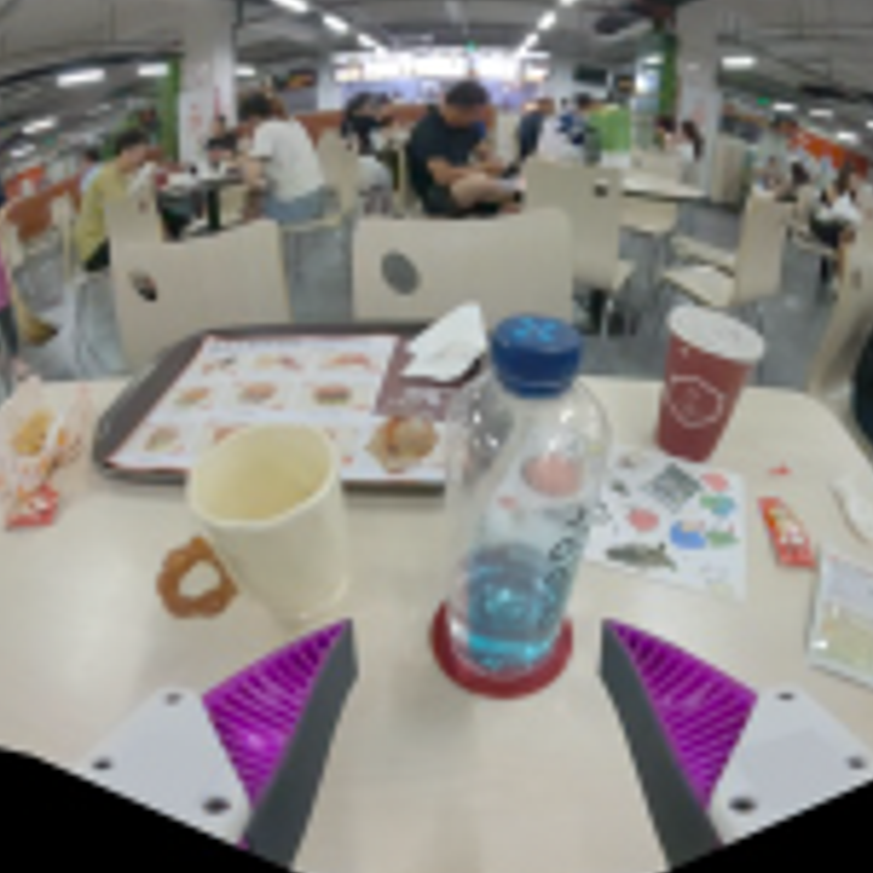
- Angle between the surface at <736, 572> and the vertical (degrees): 90
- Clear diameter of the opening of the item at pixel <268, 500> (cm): 8.3
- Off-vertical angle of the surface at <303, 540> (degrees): 4
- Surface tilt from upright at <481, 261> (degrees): 17
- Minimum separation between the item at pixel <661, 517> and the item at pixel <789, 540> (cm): 1.5
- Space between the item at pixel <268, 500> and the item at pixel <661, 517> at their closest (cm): 17.4
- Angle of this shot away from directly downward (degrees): 52
